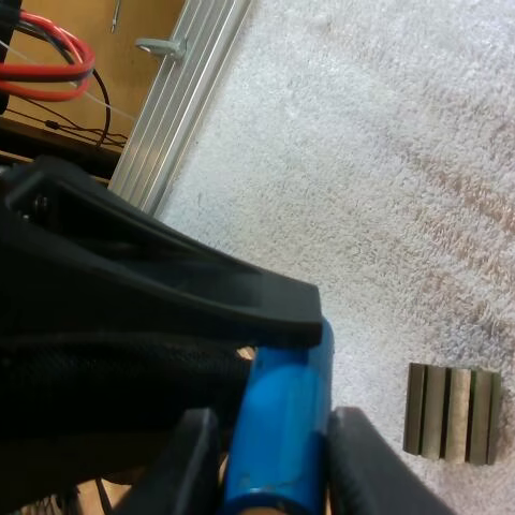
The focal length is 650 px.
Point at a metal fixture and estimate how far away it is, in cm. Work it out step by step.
Pixel: (453, 402)
Opposite edges: (448, 461), (455, 368)
Span in the image = sqrt((455 - 448)^2 + (461 - 368)^2) = 93 px
True span ≈ 4.0 cm
Depth = focal length * true span / span in the image = 650 * 4.0 / 93 = 28.0 cm
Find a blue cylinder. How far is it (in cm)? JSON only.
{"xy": [277, 458], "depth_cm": 9.8}
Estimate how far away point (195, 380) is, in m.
0.152
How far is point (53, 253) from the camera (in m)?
0.122
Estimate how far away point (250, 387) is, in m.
0.122
